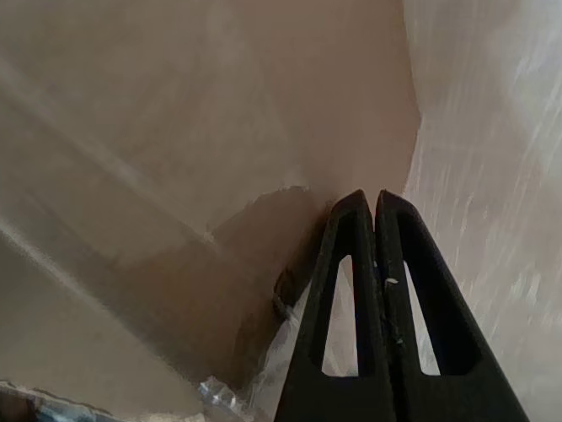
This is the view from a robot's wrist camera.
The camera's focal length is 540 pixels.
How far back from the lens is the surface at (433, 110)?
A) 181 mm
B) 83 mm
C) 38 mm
A
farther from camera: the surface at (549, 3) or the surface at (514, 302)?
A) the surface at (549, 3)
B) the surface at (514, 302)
B
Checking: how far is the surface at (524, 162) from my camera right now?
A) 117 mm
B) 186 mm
B
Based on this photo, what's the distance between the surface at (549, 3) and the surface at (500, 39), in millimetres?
16 mm
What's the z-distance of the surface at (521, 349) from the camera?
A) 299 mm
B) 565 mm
A
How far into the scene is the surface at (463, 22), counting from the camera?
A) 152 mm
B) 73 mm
A
